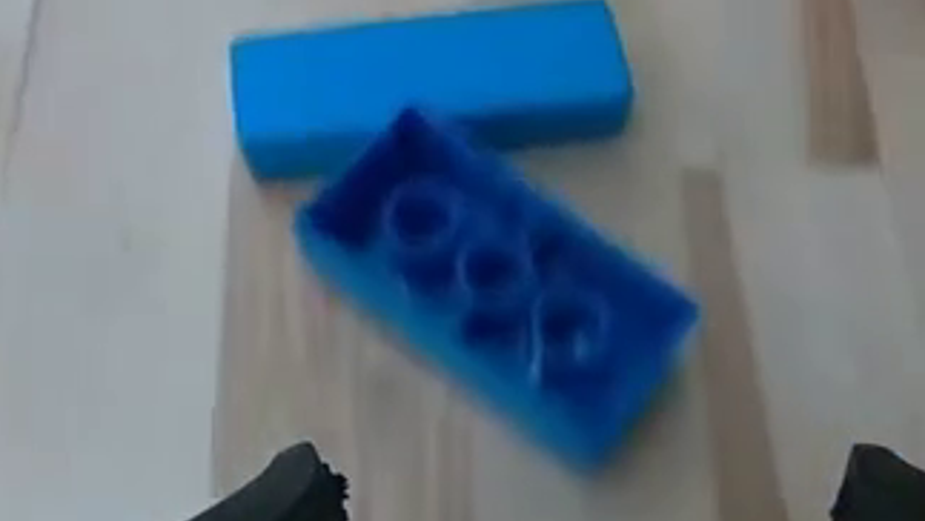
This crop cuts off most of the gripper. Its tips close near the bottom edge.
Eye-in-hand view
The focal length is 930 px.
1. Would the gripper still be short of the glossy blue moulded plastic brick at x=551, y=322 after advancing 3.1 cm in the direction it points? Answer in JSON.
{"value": true}
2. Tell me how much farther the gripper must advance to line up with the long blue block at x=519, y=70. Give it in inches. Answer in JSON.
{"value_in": 3.5}
